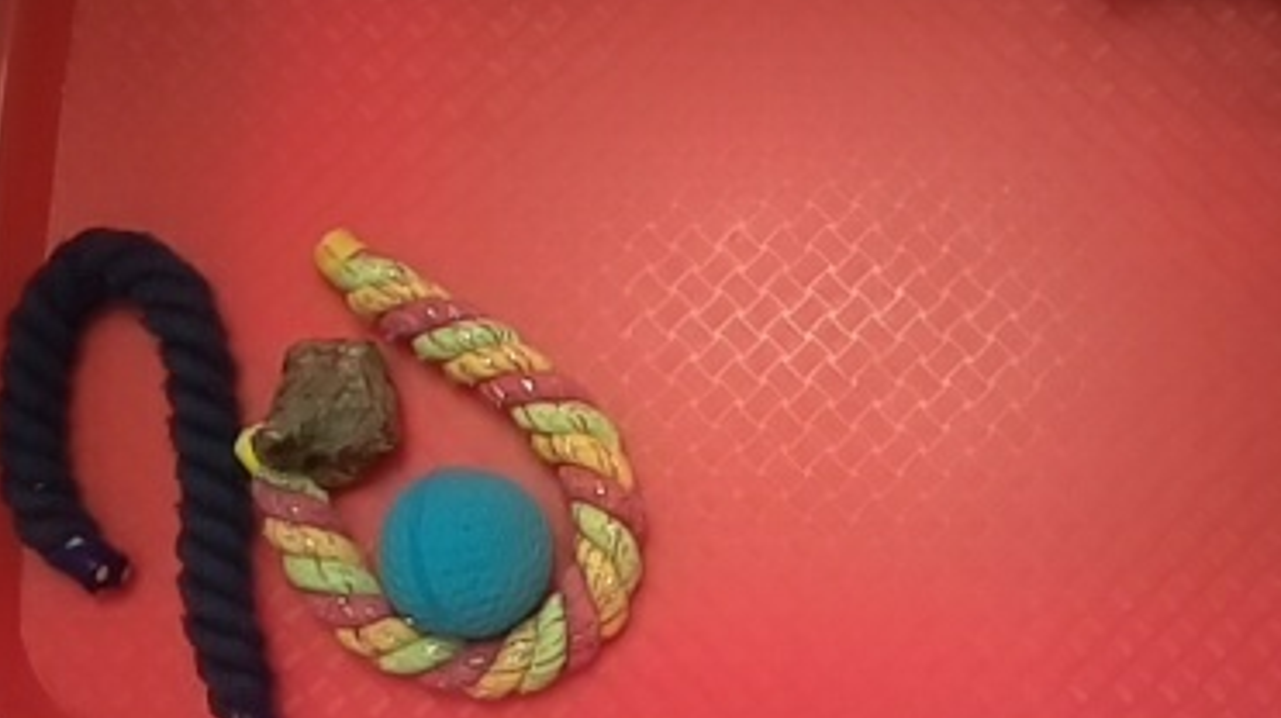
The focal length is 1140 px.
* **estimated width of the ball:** 4.0 cm
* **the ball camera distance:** 26.6 cm
